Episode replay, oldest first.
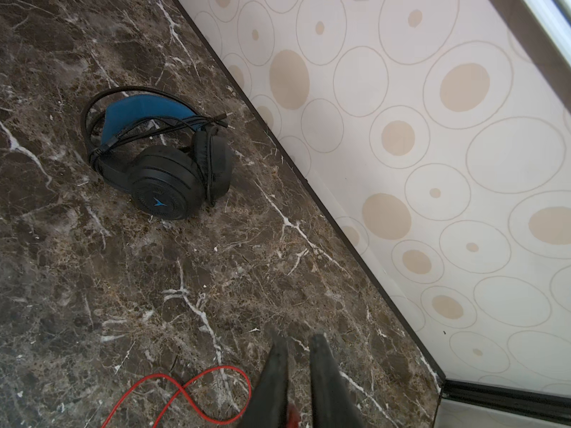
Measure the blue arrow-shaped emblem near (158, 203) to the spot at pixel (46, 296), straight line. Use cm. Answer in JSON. {"answer_cm": 15.1}
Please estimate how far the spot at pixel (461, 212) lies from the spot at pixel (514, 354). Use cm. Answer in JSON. {"answer_cm": 29.5}
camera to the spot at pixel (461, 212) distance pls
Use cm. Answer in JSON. {"answer_cm": 39.1}
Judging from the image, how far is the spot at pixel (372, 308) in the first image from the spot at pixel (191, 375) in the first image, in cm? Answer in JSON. {"answer_cm": 36.5}
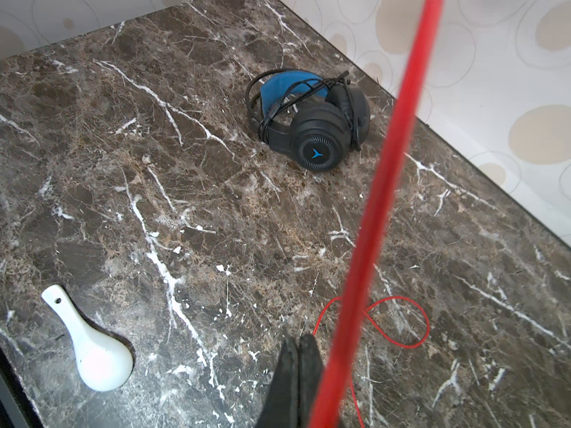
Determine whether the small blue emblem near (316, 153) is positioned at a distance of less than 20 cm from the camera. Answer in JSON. {"answer": false}
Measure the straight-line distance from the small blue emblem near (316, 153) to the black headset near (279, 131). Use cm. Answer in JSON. {"answer_cm": 6.4}
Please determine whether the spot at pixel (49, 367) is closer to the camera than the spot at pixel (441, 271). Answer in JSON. {"answer": true}
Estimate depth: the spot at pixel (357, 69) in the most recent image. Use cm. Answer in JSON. {"answer_cm": 53.9}
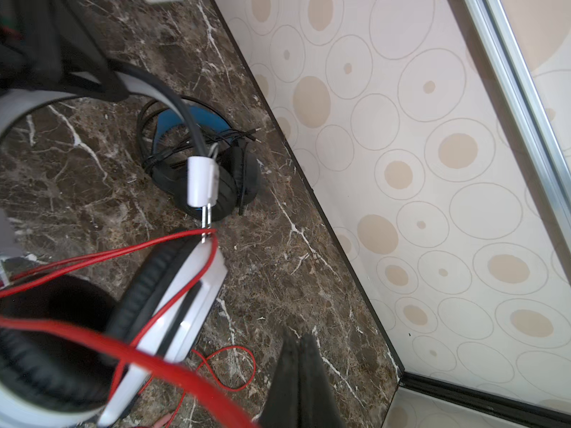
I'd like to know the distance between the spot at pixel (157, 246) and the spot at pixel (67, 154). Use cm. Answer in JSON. {"answer_cm": 30.7}
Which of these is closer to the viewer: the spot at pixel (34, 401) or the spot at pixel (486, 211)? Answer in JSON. {"answer": "spot at pixel (34, 401)"}
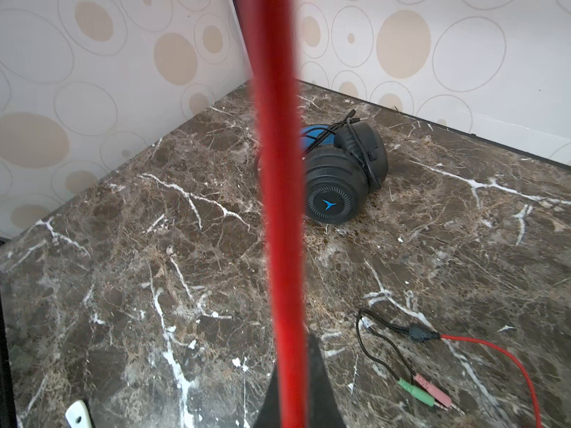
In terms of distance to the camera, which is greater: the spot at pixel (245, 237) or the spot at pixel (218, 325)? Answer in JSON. {"answer": "spot at pixel (245, 237)"}
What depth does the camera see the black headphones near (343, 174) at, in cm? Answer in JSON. {"answer_cm": 28.9}
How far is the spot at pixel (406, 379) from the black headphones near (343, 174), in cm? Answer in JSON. {"answer_cm": 21.5}
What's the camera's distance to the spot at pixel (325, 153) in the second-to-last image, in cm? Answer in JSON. {"answer_cm": 58.0}
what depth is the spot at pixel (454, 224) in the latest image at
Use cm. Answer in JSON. {"answer_cm": 31.7}
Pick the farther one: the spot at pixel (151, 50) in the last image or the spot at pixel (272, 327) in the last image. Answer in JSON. {"answer": "spot at pixel (151, 50) in the last image"}
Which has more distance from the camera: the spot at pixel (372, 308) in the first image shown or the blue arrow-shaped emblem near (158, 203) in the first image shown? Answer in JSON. {"answer": "spot at pixel (372, 308) in the first image shown"}
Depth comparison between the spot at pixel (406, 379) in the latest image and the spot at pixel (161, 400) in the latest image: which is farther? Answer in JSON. {"answer": "spot at pixel (161, 400) in the latest image"}
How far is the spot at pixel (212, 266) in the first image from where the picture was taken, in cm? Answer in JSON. {"answer_cm": 39.0}
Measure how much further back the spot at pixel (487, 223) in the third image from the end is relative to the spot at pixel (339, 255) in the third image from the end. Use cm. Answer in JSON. {"answer_cm": 5.7}
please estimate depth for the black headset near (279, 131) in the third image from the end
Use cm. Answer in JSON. {"answer_cm": 36.6}
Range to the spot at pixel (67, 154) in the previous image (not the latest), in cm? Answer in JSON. {"answer_cm": 36.0}
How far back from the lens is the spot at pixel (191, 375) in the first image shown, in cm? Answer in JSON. {"answer_cm": 32.9}
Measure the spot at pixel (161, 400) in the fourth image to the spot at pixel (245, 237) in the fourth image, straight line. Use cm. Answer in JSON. {"answer_cm": 20.5}
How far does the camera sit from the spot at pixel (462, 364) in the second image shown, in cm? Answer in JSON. {"answer_cm": 32.3}
